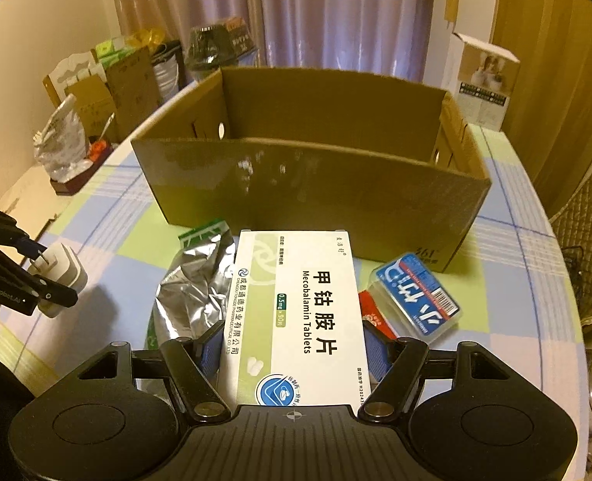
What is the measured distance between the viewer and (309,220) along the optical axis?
0.27m

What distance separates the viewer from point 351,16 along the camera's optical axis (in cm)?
104.8

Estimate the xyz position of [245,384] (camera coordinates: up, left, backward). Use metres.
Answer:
(-0.055, 0.019, -0.098)

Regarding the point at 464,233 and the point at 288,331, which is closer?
the point at 288,331

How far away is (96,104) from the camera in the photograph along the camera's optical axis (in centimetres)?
86.6

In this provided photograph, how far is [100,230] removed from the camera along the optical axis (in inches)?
12.94

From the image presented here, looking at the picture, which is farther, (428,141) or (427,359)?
(428,141)

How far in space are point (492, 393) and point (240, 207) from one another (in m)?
0.26

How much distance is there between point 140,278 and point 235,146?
0.18m

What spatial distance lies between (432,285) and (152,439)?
245 millimetres

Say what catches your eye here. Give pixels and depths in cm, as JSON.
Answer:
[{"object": "white tablet carton", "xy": [298, 314], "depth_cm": 12.1}, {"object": "cardboard box", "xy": [310, 175], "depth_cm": 22.4}, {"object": "blue label", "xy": [416, 295], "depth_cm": 22.8}]

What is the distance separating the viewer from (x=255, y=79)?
36.3cm

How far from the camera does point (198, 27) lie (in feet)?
1.52

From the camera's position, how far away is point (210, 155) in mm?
232

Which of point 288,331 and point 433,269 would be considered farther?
point 433,269

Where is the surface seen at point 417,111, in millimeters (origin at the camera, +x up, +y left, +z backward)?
(178, -166, -338)

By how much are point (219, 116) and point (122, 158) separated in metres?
0.21

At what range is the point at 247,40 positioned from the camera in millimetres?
554
